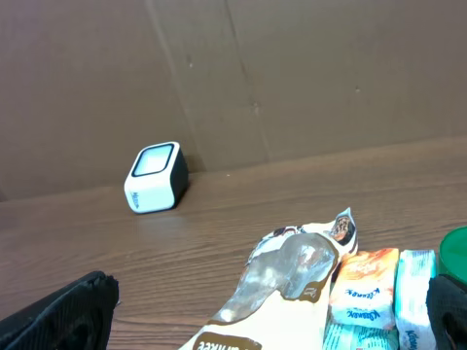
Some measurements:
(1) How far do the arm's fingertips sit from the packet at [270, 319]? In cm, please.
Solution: Around 17.2 cm
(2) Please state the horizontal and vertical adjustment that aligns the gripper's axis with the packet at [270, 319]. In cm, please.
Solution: Left 0.6 cm; down 13.6 cm
